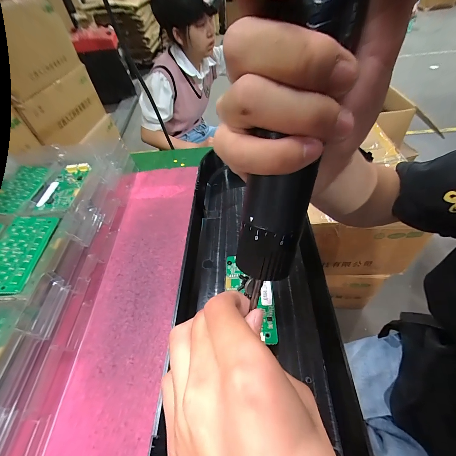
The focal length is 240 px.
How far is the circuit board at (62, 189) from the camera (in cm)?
33.2
